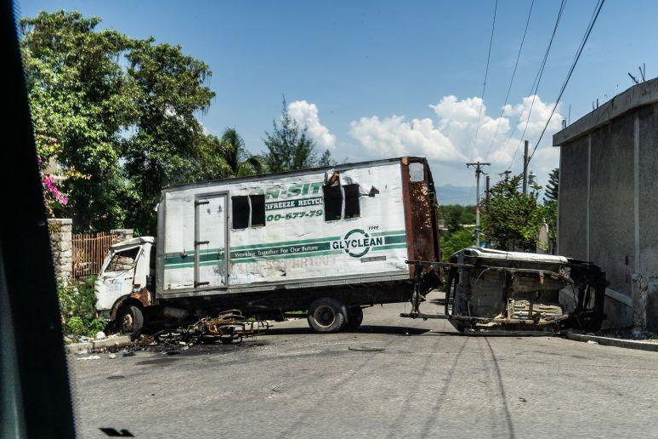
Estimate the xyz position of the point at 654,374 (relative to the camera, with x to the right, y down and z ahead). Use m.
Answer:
(2.25, 1.07, 4.51)

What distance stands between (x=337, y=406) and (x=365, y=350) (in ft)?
12.1

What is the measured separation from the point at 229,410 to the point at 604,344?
4853 millimetres

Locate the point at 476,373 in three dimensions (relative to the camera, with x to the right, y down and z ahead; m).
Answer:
(1.21, 1.26, 5.43)

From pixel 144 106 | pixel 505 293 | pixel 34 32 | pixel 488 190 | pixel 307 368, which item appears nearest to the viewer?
pixel 34 32

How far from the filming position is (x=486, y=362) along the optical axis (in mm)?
6371

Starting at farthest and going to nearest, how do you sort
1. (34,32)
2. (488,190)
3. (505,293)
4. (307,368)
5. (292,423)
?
(505,293)
(488,190)
(307,368)
(292,423)
(34,32)

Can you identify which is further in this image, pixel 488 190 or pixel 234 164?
pixel 488 190

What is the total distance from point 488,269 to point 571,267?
157cm

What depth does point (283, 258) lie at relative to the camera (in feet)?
38.6

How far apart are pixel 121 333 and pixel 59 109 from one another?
298 cm

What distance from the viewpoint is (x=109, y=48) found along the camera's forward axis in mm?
3221

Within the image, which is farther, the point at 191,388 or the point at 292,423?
the point at 191,388

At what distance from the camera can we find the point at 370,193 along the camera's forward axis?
11793 mm

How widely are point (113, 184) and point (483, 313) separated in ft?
27.0

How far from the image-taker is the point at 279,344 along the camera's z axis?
747 centimetres

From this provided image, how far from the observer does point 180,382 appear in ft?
13.0

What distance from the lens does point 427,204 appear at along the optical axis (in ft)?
38.6

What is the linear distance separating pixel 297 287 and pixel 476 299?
3158 millimetres

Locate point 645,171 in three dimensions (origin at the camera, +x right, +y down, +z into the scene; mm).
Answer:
(2456, -373, 5074)

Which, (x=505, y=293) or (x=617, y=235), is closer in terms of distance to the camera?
(x=617, y=235)

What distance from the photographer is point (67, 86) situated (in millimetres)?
3089

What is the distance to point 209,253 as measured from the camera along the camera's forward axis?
36.6 ft
